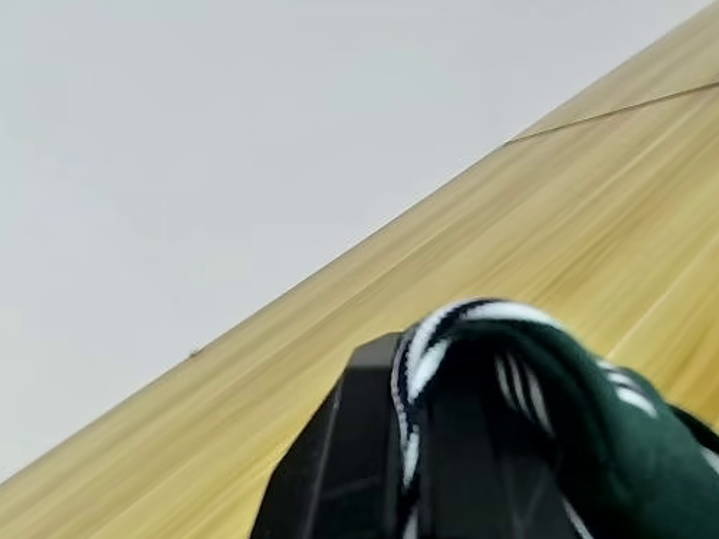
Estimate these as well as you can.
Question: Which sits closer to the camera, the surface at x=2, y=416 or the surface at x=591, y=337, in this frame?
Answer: the surface at x=591, y=337

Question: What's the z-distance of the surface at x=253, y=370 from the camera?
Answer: 59.0 centimetres

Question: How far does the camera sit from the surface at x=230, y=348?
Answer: 69.0 centimetres

